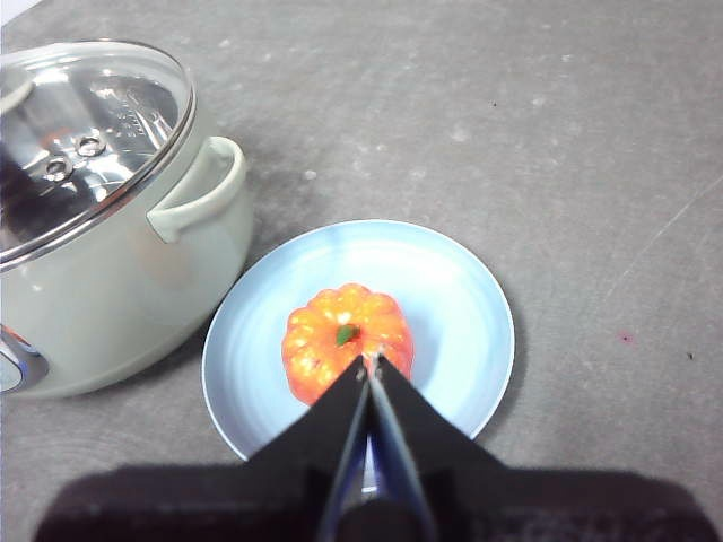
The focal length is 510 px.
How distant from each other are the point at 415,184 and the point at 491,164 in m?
0.070

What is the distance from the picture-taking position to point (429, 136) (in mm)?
483

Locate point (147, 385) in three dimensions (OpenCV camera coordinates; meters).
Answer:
(-0.154, 0.080, 0.352)

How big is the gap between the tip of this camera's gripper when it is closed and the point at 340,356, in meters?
0.150

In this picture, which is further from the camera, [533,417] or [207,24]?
[207,24]

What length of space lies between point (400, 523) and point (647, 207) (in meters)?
0.387

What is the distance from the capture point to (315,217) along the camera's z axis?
0.434 metres

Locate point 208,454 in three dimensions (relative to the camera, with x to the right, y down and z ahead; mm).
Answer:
(-100, 114, 316)

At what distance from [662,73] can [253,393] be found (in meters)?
0.476

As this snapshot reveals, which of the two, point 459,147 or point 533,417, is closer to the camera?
point 533,417

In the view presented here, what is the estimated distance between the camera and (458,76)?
0.539 meters

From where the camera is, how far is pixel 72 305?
0.274 metres

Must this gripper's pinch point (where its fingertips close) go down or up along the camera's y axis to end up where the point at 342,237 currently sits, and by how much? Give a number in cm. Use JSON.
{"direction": "up", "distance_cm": 5.0}

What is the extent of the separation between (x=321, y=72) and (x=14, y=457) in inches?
18.23

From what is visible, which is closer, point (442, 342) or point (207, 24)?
point (442, 342)

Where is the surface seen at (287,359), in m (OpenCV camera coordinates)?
(-0.048, 0.052, 0.292)

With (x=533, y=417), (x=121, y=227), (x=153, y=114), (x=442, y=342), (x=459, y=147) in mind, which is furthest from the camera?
(x=459, y=147)

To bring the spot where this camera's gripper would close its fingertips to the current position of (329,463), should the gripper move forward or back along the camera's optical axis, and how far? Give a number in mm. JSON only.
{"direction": "back", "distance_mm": 55}

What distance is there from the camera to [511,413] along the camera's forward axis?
0.307 m

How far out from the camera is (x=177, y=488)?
5.4 cm

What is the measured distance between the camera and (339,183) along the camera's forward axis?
1.501 feet

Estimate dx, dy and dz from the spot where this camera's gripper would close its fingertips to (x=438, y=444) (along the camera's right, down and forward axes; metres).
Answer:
(0.011, 0.003, -0.049)

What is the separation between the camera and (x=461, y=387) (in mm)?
317

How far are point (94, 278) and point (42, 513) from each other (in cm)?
15.4

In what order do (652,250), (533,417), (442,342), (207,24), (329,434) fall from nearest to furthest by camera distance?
1. (329,434)
2. (533,417)
3. (442,342)
4. (652,250)
5. (207,24)

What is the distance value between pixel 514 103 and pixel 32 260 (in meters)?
0.422

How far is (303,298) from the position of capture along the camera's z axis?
377 mm
